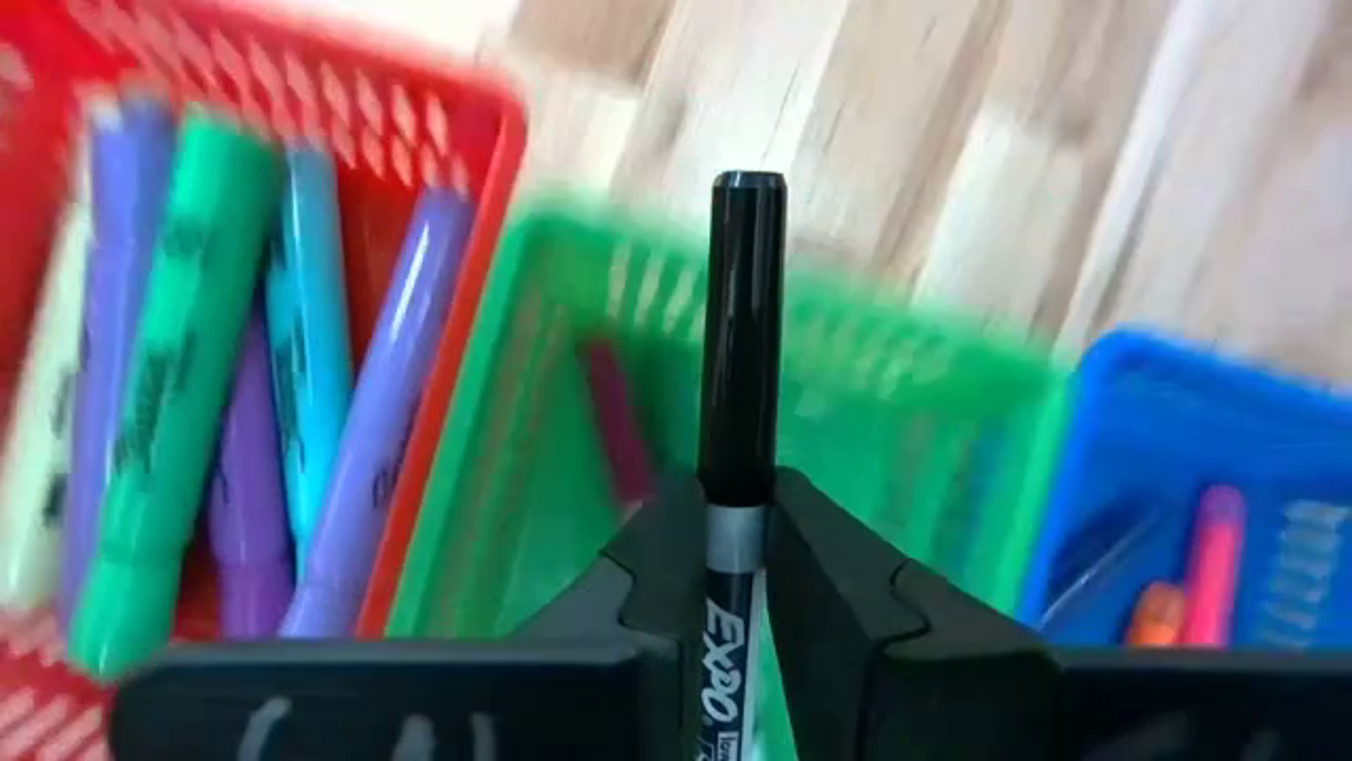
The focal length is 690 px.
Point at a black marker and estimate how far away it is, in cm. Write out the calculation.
Location: (744, 316)
Opposite edges: (700, 464), (772, 468)
Apparent span = √((772 − 700)² + (468 − 464)²) = 72 px
Actual span ≈ 1.0 cm
Depth = focal length × actual span ÷ apparent span = 690 × 1.0 ÷ 72 = 9.6 cm
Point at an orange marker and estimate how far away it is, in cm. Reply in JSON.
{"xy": [1162, 605], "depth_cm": 18.2}
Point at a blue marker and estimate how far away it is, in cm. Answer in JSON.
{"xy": [307, 294], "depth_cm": 15.1}
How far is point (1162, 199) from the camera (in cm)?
18.8
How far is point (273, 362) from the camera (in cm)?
15.4
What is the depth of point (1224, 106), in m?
0.189
